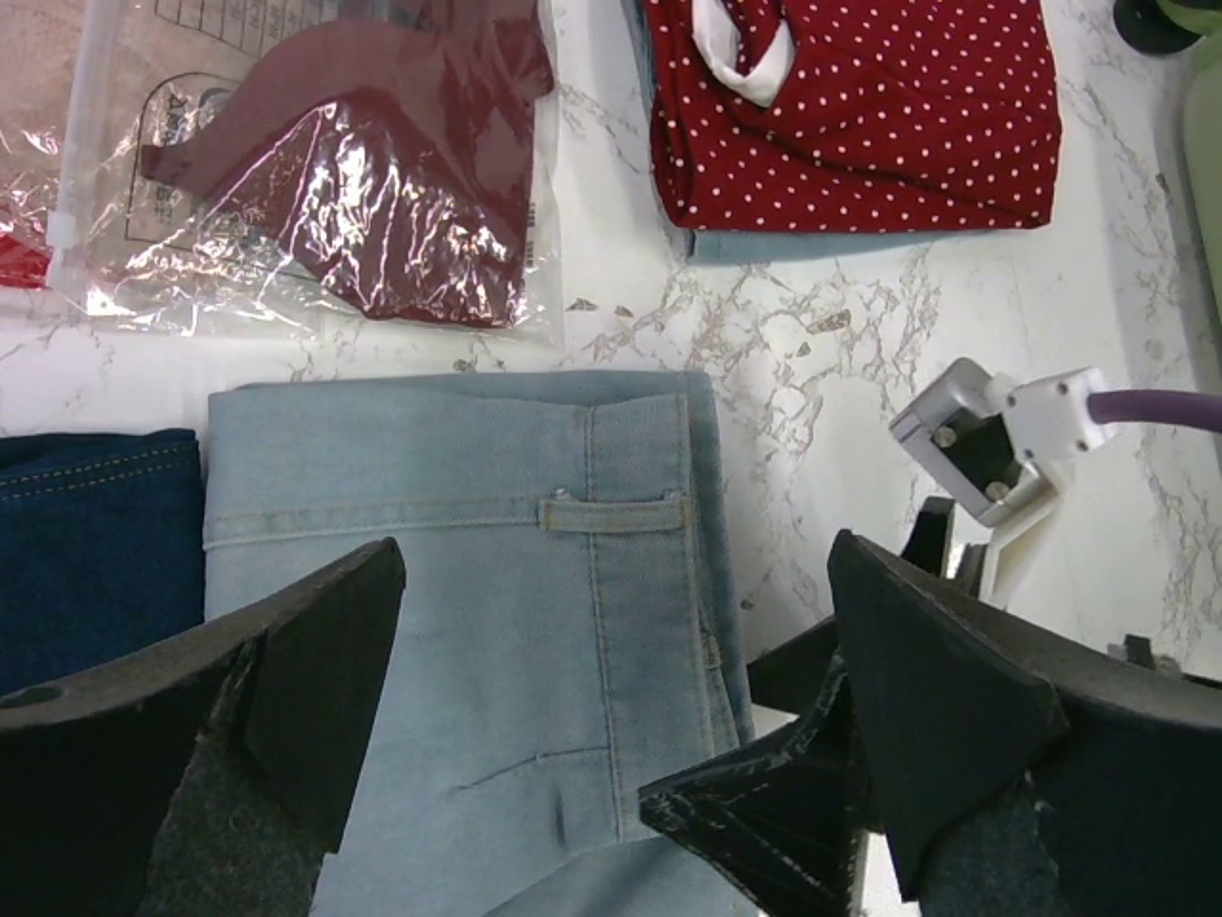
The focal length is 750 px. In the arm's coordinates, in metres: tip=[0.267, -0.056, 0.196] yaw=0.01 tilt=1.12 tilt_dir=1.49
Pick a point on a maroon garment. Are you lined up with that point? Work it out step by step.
Maroon garment: pixel (371, 144)
Where the gripper would land if it went straight down: (550, 598)
Error right in the picture: about -0.079 m
Error up in the picture: about 0.183 m
Picture right, in the arm's axes = (cos(yaw), sin(yaw)) = (cos(0.01), sin(0.01)) = (1.000, 0.010)
Picture up, in the arm's axes = (-sin(yaw), cos(yaw)) = (-0.010, 1.000)
Move = error right * picture right + error up * picture up = -0.079 * (1.000, 0.010) + 0.183 * (-0.010, 1.000) = (-0.081, 0.182) m
New position = tip + move = (0.267, -0.056) + (-0.081, 0.182) = (0.186, 0.126) m
Distance to move = sqrt((-0.081)^2 + 0.182^2) = 0.199 m
Lined up (within 0.02 m)? 0.199 >= 0.02, so no
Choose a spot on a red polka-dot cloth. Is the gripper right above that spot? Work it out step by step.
Red polka-dot cloth: pixel (913, 119)
Where the gripper would land if it went straight down: (550, 598)
Error right in the picture: about 0.161 m
Error up in the picture: about 0.216 m
Picture right, in the arm's axes = (cos(yaw), sin(yaw)) = (cos(0.01), sin(0.01)) = (1.000, 0.010)
Picture up, in the arm's axes = (-sin(yaw), cos(yaw)) = (-0.010, 1.000)
Move = error right * picture right + error up * picture up = 0.161 * (1.000, 0.010) + 0.216 * (-0.010, 1.000) = (0.159, 0.218) m
New position = tip + move = (0.267, -0.056) + (0.159, 0.218) = (0.426, 0.162) m
Distance to move = sqrt(0.159^2 + 0.218^2) = 0.270 m
Lined up (within 0.02 m)? 0.270 >= 0.02, so no
